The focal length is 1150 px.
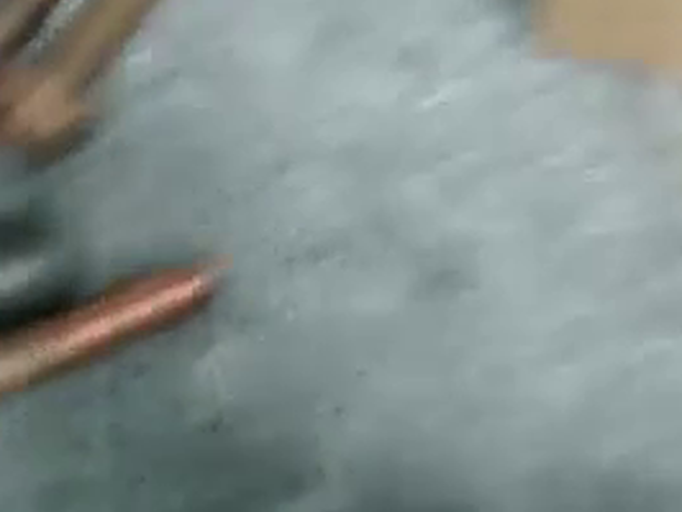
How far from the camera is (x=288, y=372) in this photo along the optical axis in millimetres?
192

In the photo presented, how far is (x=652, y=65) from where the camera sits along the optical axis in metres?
0.214

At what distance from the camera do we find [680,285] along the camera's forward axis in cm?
19.5

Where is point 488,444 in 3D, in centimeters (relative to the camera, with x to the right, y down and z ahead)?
(2.4, 3.0, 18.3)

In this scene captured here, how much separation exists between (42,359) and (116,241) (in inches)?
1.04

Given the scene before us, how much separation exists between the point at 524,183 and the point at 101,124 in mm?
77

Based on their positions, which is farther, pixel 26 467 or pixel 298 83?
pixel 298 83

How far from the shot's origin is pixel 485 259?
0.200m

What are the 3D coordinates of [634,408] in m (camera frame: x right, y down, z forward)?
(0.048, 0.025, 0.184)

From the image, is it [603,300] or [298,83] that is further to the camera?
[298,83]

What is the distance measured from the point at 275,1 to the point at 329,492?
100mm

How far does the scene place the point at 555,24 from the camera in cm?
21.4

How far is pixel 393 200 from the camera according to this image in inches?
8.15

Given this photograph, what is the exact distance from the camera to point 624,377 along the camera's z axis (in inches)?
7.36

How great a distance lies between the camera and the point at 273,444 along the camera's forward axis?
185 millimetres

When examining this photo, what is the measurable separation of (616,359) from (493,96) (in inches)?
2.26

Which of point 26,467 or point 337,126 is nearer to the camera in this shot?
point 26,467

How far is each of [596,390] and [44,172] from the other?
0.341 feet

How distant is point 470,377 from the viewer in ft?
0.619

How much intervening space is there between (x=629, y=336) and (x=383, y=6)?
8.2cm

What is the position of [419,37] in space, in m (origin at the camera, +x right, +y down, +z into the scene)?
(0.015, -0.042, 0.224)
